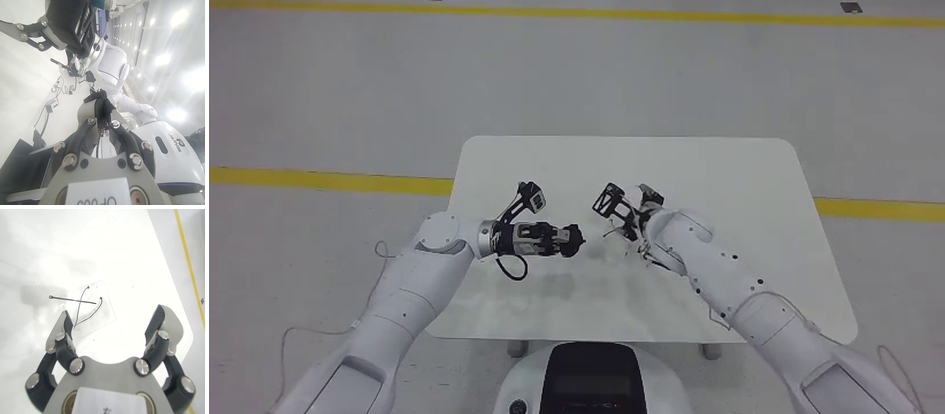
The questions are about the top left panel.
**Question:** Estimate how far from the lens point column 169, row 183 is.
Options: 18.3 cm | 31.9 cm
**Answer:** 31.9 cm

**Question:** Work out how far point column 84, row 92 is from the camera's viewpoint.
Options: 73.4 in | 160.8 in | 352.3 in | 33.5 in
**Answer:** 160.8 in

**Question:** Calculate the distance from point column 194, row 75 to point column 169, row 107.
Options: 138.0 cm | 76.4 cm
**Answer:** 138.0 cm

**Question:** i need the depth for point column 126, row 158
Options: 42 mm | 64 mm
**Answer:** 64 mm

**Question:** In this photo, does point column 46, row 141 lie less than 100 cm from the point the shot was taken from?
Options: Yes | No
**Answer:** No

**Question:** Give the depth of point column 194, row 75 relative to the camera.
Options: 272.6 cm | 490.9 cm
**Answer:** 272.6 cm

